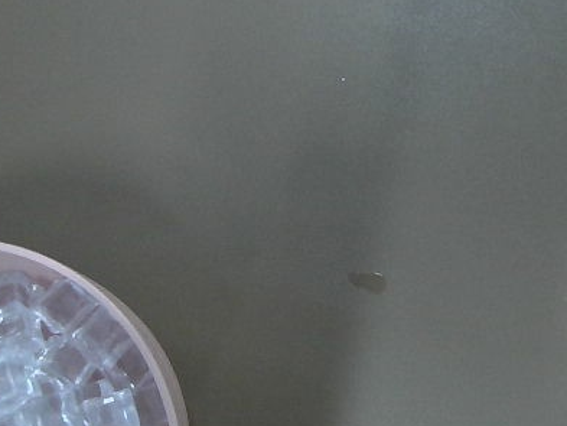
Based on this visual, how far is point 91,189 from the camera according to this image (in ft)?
1.314

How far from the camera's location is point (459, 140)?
0.375 meters

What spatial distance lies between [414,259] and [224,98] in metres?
0.144

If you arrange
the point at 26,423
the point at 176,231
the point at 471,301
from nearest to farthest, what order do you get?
1. the point at 26,423
2. the point at 471,301
3. the point at 176,231

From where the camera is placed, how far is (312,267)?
37.8 centimetres

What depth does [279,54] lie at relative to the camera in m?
0.394

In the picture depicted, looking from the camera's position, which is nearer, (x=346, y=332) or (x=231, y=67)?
(x=346, y=332)

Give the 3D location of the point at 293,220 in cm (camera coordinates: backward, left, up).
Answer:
(-38.3, -0.6, -0.4)

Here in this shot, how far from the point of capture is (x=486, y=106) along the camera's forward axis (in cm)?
37.5

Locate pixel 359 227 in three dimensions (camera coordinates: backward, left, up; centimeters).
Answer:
(-37.7, -4.4, -0.8)

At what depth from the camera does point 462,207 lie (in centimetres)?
37.0

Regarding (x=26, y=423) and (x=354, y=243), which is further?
(x=354, y=243)

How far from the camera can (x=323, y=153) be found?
1.261 feet

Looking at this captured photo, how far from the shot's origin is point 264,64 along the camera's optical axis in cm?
39.5

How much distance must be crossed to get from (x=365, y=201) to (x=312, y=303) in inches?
2.59

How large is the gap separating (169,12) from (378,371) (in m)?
0.243

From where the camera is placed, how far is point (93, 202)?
0.400 metres

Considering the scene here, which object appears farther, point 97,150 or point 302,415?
point 97,150

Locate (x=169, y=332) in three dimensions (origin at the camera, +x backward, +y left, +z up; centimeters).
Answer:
(-38.6, 6.4, -6.8)

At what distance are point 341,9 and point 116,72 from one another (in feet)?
0.451

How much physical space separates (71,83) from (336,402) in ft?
0.794

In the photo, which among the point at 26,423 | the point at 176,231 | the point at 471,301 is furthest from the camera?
the point at 176,231

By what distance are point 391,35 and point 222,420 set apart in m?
0.241
